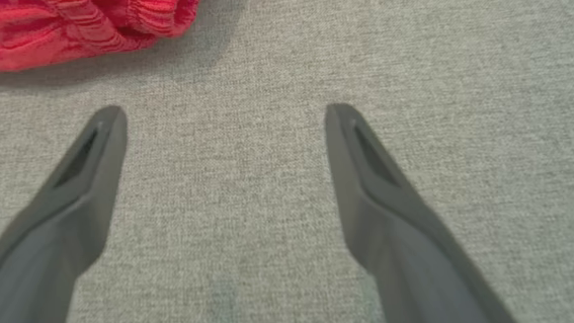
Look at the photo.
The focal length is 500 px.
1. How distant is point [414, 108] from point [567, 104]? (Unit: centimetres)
5.0 centimeters
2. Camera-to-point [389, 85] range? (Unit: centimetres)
19.1 centimeters
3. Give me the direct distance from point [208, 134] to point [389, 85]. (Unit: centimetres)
7.0 centimeters
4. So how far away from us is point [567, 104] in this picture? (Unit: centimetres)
18.4 centimeters
